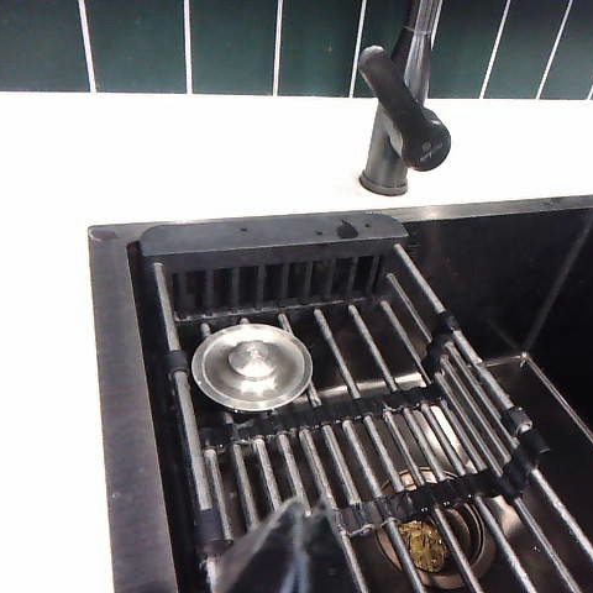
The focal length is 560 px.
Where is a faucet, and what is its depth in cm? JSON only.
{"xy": [410, 138], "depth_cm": 43.8}
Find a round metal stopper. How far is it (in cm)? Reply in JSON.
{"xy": [251, 367], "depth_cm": 39.9}
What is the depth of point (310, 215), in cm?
46.9
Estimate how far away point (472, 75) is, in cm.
59.6
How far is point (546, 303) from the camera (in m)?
0.63
